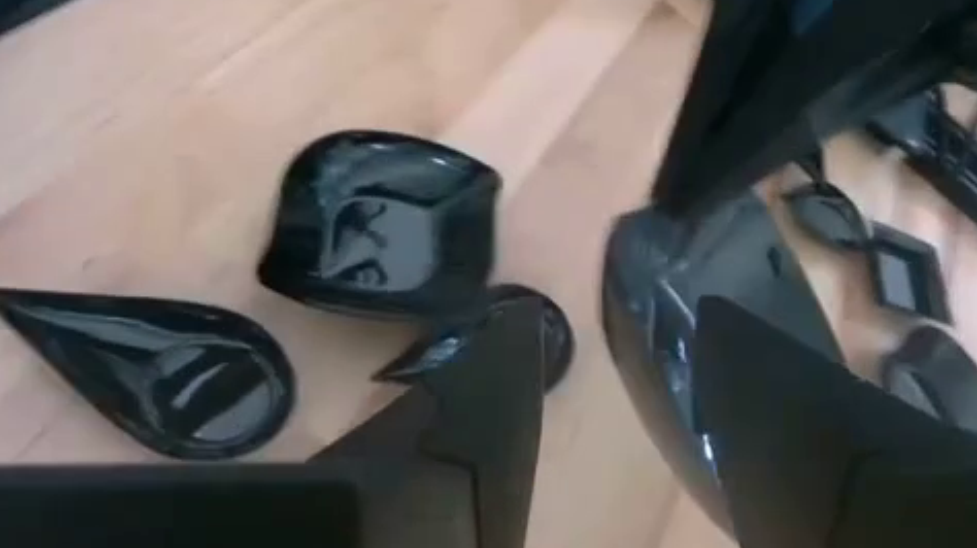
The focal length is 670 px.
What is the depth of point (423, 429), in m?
0.063
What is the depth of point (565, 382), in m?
0.300
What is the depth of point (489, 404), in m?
0.068
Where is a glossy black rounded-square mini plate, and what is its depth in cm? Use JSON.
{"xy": [384, 235], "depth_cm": 26.4}
